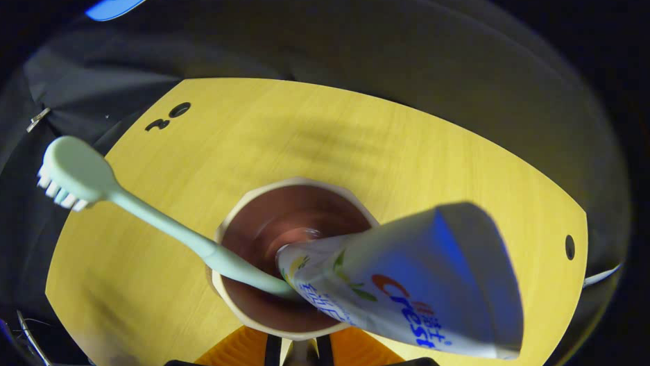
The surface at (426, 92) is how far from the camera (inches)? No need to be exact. Around 12 inches
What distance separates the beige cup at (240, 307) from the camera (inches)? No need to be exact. Around 3 inches
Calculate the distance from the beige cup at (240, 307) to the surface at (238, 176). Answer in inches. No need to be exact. Around 9 inches
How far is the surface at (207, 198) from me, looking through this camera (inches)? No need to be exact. Around 10 inches
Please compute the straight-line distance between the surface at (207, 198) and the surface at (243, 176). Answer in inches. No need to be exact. Around 2 inches
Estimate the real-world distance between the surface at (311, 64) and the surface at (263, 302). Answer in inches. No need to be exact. Around 15 inches
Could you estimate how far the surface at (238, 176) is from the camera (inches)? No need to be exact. Around 11 inches
